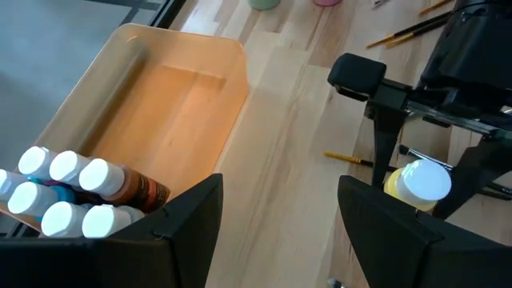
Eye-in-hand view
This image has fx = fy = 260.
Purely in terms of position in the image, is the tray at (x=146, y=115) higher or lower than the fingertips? Higher
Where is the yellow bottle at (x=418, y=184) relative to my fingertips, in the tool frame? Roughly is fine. 0.09 m right / 0.02 m down / 0.05 m forward
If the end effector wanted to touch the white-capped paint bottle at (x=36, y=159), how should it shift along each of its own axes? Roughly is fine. 0.21 m left / 0.03 m down / 0.11 m forward
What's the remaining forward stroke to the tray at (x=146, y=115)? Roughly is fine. Roughly 0.25 m
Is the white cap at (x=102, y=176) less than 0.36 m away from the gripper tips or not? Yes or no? Yes
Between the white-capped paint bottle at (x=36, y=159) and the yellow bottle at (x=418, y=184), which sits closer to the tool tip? The yellow bottle
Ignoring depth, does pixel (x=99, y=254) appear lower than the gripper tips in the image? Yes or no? Yes
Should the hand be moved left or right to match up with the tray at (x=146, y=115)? Left
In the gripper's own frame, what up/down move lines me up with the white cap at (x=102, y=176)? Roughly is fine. 0.04 m down
